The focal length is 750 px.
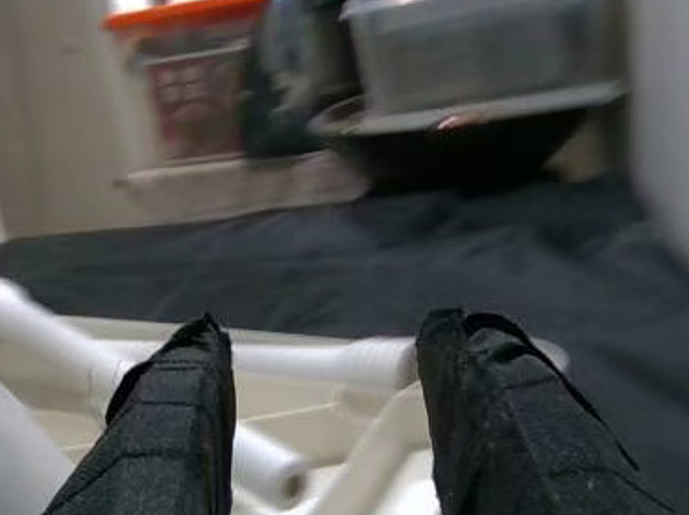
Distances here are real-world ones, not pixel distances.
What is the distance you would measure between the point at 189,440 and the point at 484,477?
0.103 feet

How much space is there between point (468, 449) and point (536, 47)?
82.0 cm

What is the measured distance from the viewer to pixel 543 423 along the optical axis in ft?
0.247

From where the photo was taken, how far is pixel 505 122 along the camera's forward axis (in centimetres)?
86.1

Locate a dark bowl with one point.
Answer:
(453, 135)

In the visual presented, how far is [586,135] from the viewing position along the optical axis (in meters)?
0.861

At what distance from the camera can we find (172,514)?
6.3cm

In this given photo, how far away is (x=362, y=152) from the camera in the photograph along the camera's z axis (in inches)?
36.96

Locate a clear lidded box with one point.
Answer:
[473,24]

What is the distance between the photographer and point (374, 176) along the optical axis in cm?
95.0

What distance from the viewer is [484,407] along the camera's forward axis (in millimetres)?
81

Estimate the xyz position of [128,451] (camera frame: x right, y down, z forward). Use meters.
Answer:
(-0.021, 0.019, 0.070)

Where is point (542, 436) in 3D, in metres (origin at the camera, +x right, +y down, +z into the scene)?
(0.019, 0.017, 0.074)

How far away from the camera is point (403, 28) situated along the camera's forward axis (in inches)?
33.79
